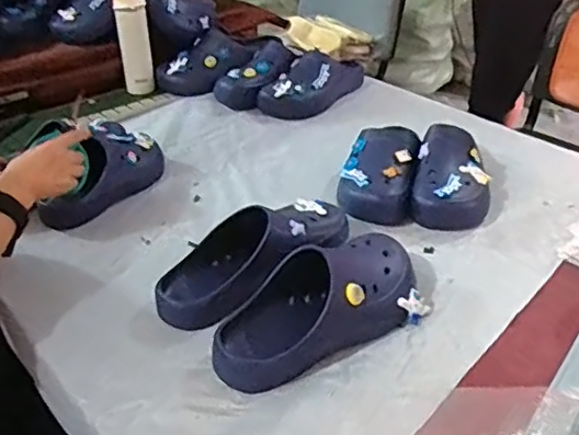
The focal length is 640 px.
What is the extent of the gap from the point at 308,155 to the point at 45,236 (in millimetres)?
488

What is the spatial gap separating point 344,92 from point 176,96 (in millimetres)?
388

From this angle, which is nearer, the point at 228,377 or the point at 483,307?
the point at 228,377

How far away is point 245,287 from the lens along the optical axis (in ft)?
2.587

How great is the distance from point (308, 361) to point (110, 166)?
0.512 metres

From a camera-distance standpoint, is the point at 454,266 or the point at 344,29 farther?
the point at 344,29

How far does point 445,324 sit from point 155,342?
360mm

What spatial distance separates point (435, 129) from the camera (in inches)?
42.85

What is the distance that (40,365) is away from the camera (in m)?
0.770

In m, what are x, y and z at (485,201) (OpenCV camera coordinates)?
(0.305, -0.025, 1.013)

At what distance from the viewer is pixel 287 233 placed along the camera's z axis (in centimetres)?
83.6

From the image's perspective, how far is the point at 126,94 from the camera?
1.464 meters

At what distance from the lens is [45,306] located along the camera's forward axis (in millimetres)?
829

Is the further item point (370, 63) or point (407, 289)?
point (370, 63)

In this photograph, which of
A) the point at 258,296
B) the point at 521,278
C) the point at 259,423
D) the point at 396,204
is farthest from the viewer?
the point at 396,204

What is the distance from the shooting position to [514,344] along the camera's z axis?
77.4cm

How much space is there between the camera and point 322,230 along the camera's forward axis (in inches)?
35.17

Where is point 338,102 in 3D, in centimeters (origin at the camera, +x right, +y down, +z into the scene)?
(10.7, -25.5, 142.5)

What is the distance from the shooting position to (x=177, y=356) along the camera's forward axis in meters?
0.766

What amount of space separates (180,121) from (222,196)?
33.8 cm

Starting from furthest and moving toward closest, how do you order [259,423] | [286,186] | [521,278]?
[286,186] → [521,278] → [259,423]

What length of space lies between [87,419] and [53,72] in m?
0.926

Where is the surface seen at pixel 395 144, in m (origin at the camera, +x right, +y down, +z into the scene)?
(0.172, -0.120, 1.056)
